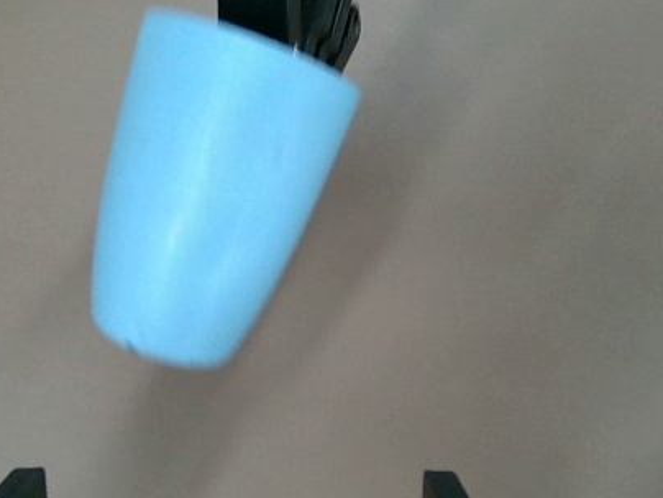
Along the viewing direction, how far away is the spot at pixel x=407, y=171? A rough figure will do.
24 inches
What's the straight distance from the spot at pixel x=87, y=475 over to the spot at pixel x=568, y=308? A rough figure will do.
18 inches
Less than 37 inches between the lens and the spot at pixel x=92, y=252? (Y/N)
Y
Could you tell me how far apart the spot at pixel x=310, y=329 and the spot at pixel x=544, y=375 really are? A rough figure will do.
9 inches
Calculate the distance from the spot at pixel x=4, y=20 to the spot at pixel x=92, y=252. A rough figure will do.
9 inches
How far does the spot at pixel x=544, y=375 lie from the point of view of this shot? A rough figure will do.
24 inches
